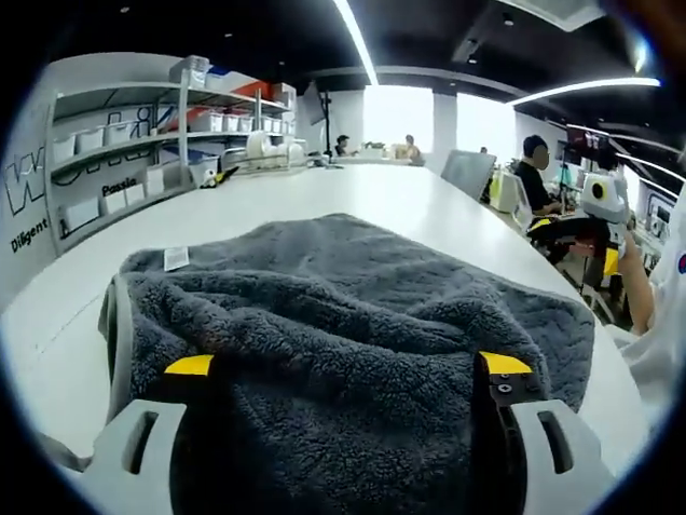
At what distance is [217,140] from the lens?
2825 millimetres

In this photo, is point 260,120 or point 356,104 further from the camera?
point 356,104

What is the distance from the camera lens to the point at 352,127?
550.7 cm

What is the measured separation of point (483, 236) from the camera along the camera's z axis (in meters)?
0.302

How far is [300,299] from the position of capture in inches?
5.21

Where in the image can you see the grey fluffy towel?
(353, 290)

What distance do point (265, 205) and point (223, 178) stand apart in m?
0.661

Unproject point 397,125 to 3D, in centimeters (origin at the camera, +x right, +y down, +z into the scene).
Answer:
(143.9, -351.0, 524.6)

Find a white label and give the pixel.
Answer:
(175, 258)

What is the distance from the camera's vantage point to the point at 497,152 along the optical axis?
4790 millimetres

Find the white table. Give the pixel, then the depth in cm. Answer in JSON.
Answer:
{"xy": [428, 204], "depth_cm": 47.3}

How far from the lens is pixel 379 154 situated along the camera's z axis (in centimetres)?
314.7

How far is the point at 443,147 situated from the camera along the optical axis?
525.2 cm

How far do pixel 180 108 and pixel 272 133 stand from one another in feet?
6.936

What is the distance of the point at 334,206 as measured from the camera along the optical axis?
1.464 feet

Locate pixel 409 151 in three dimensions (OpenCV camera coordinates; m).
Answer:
(1.112, -1.782, 3.444)

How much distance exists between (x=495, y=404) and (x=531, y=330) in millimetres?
85

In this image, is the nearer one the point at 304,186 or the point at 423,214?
the point at 423,214

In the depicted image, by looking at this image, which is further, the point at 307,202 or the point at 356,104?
the point at 356,104

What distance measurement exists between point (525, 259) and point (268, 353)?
1.032 feet
